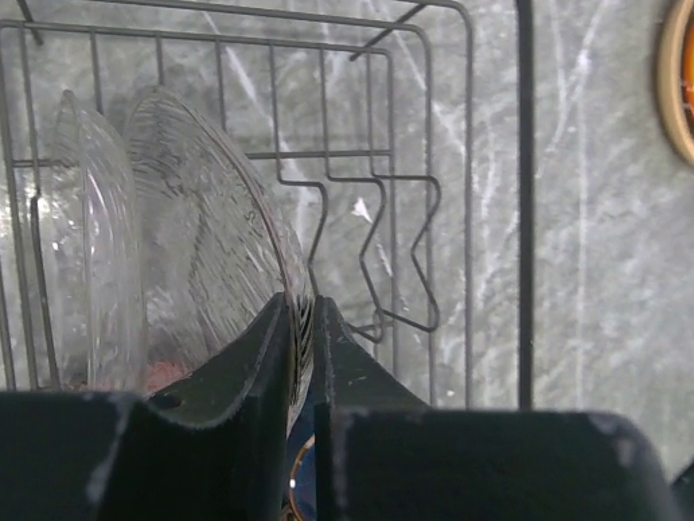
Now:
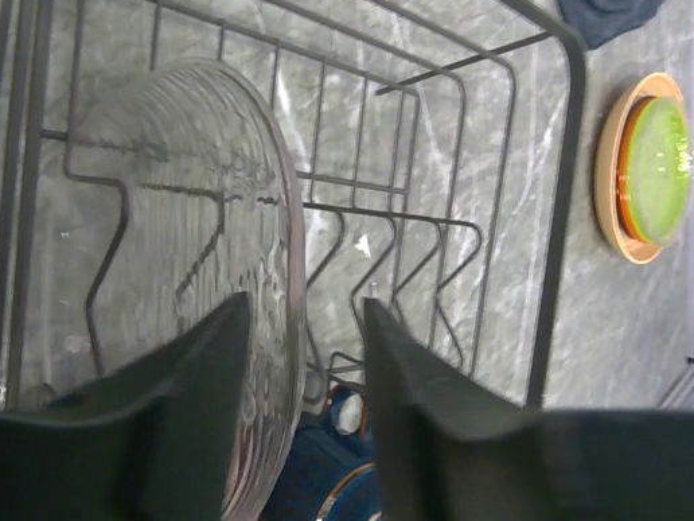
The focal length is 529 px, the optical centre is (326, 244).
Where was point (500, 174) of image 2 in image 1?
[525, 112]
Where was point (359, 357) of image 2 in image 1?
[376, 318]
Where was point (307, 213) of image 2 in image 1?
[291, 189]
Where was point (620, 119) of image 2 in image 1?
[678, 21]
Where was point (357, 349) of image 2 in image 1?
[370, 311]
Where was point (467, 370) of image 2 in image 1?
[515, 321]
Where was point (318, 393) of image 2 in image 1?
hidden
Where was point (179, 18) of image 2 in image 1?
[125, 38]
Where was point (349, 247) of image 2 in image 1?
[345, 214]
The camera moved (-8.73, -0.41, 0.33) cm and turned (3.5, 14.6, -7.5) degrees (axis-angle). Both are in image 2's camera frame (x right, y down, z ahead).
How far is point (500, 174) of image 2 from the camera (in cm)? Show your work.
Same point in image 1: (525, 112)
Lens distortion: small
Corrected for the turn = (525, 112) rotated by (-3.5, -14.6, 7.5) degrees = (393, 169)
Disparity in x = 393 − 500 = -107 px
Pixels from centre = 393 − 326 = 67 px
Depth = (focal length × move right − pixels from centre × move ahead) ÷ disparity = (529 × (-8.73) − 67 × 0.33) ÷ (-107) = (-4618.17 − 22.11) ÷ (-107) = -4640.28 ÷ (-107) = 43.4 cm
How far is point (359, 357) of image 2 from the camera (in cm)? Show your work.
Same point in image 1: (376, 318)
Lens distortion: small
Corrected for the turn = (376, 318) rotated by (-3.5, -14.6, 7.5) degrees = (228, 349)
Disparity in x = 228 − 359 = -131 px
Pixels from centre = 228 − 326 = -98 px
Depth = (focal length × move right − pixels from centre × move ahead) ÷ disparity = (529 × (-8.73) − (-98) × 0.33) ÷ (-131) = (-4618.17 − (-32.34)) ÷ (-131) = -4585.83 ÷ (-131) = 35.0 cm
